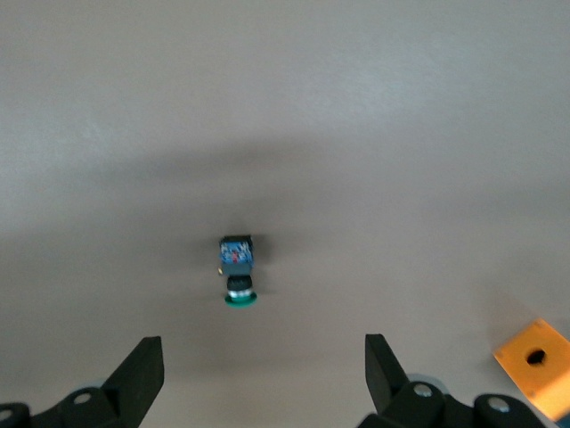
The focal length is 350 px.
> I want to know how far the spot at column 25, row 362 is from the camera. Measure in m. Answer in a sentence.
In camera coordinates, the spot at column 25, row 362 has a depth of 0.465 metres.
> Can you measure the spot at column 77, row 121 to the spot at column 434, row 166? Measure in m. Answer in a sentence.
The straight-line distance between the spot at column 77, row 121 and the spot at column 434, row 166 is 0.391 metres.
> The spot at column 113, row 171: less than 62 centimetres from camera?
Yes
